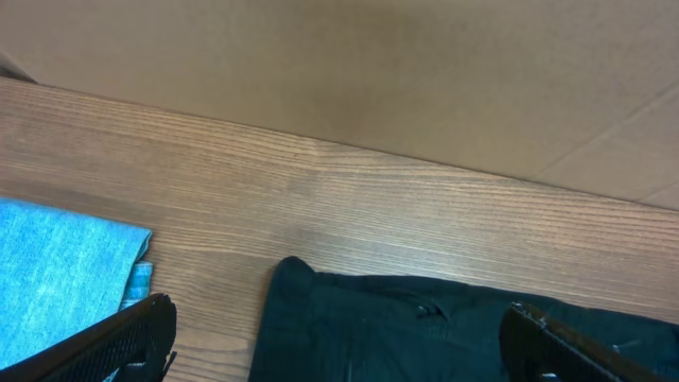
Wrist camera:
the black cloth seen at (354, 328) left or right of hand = right
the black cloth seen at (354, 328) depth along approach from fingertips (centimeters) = 19.3
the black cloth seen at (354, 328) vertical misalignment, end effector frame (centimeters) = down 21.8
